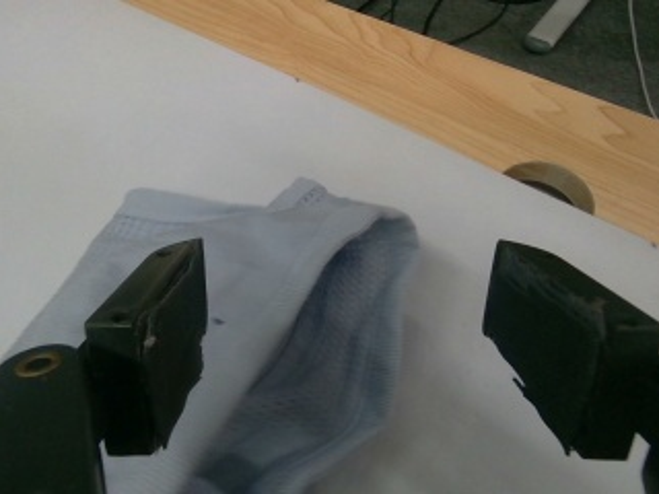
range to the point at 206,21 = 34 centimeters.
the point at 513,383–the point at 355,52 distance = 23 centimeters.
depth to the point at 270,33 = 33 centimeters.
depth reading for the point at 147,420 = 7 centimeters.
measured distance the point at 206,21 to the point at 270,33 = 5 centimeters.
depth reading for the point at 456,460 = 17 centimeters.
camera range to the point at 513,383 = 19 centimeters.
the point at 266,418 z distance from camera = 17 centimeters.
